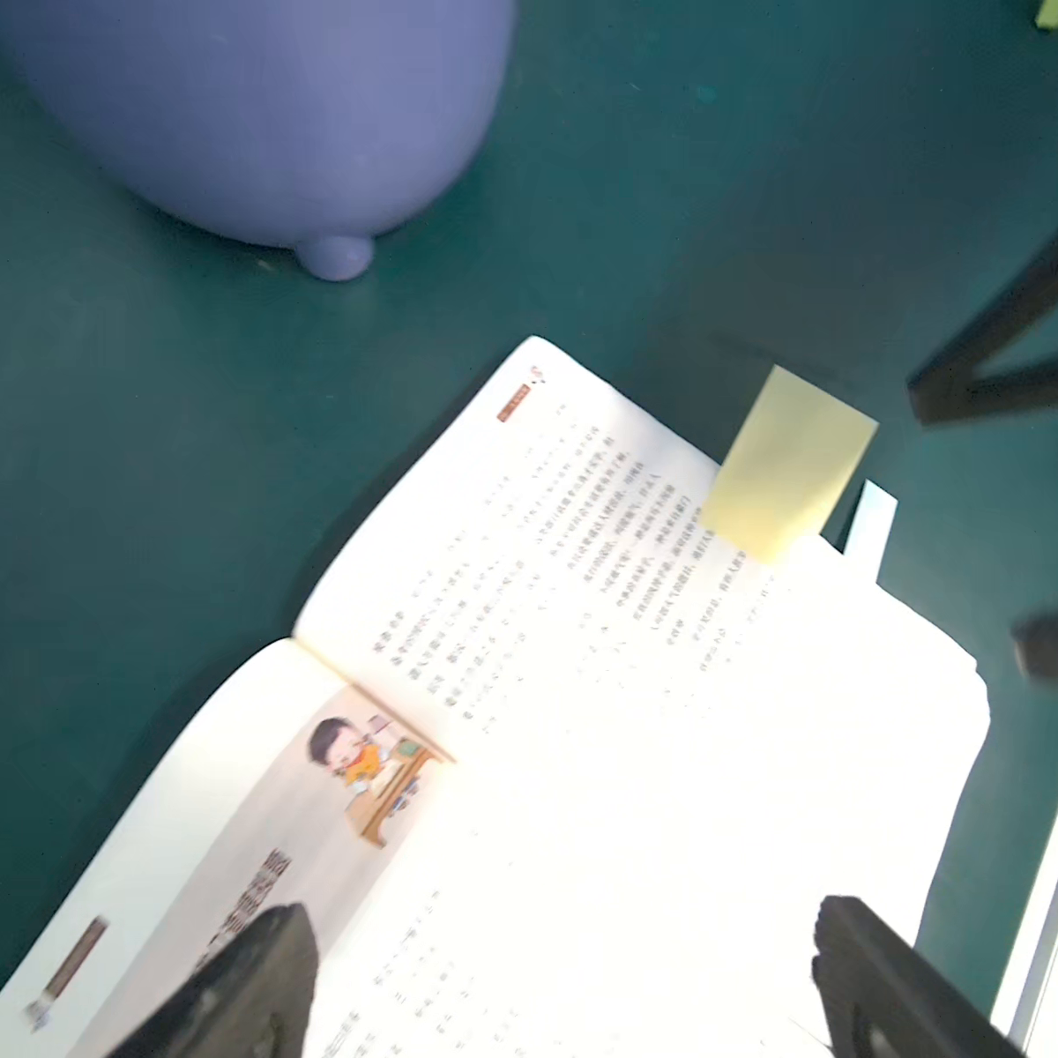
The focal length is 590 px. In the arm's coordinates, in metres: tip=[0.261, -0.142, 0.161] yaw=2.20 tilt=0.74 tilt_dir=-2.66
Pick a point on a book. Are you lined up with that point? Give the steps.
Book: pixel (579, 740)
Going straight down, the gripper lands at: (522, 789)
Offset right in the picture ≈ 0.022 m
Offset up in the picture ≈ 0.016 m
Picture right, in the arm's axes = (cos(yaw), sin(yaw)) = (cos(2.20), sin(2.20)) = (-0.589, 0.808)
Picture up, in the arm's axes = (-sin(yaw), cos(yaw)) = (-0.808, -0.589)
Move = offset right × picture right + offset up × picture up = 0.022 × (-0.589, 0.808) + 0.016 × (-0.808, -0.589) = (-0.026, 0.008) m
New position = tip + move = (0.261, -0.142) + (-0.026, 0.008) = (0.235, -0.134) m
Length of the move = √((-0.026)² + 0.008²) = 0.027 m
Lined up (within 0.02 m)? 0.027 ≥ 0.02, so no
